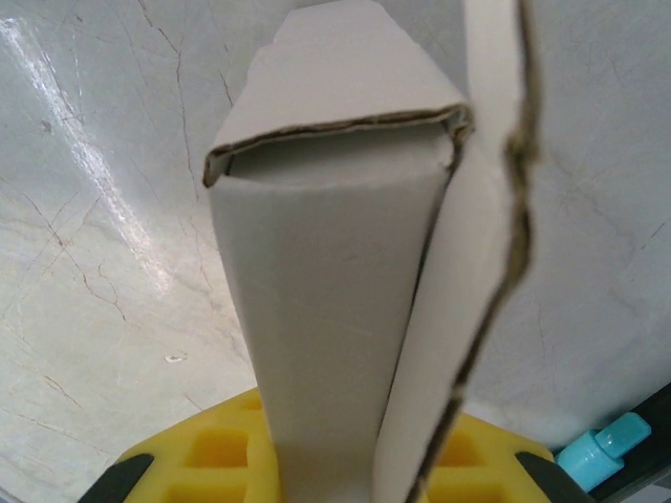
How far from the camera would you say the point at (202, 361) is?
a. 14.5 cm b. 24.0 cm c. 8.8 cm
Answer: b
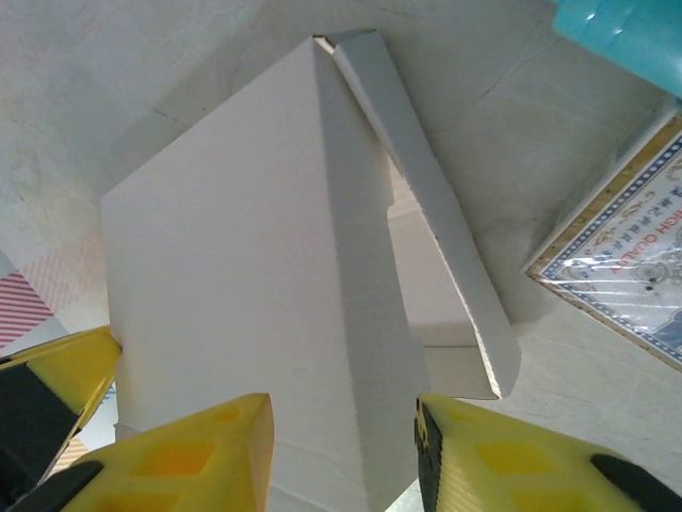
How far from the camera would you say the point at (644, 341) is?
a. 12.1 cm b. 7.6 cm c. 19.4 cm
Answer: a
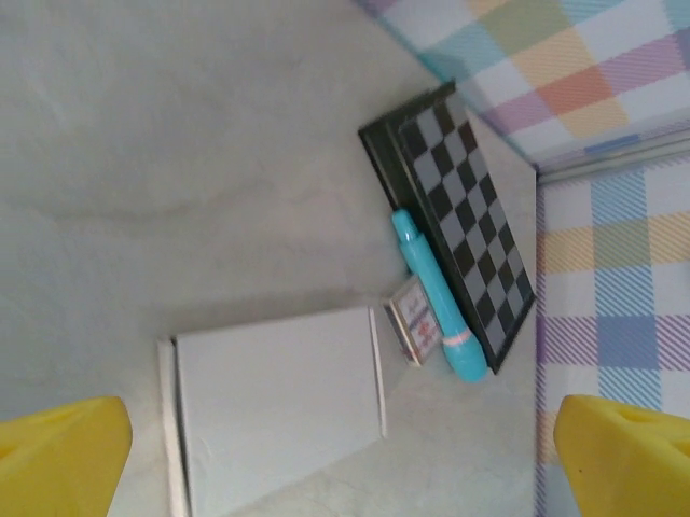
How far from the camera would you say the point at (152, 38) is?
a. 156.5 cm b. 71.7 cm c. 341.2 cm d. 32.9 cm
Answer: d
